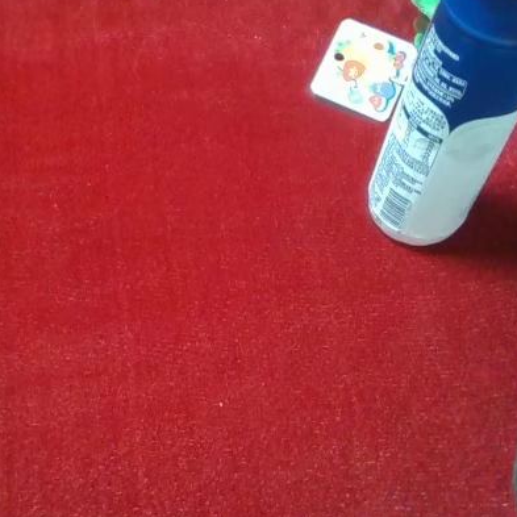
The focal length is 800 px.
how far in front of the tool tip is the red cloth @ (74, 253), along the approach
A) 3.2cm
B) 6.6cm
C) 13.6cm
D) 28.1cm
D

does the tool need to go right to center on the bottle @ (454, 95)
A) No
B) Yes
B

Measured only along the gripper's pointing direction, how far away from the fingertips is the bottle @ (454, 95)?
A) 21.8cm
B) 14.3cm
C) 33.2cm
A

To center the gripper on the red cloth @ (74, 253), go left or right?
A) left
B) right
A

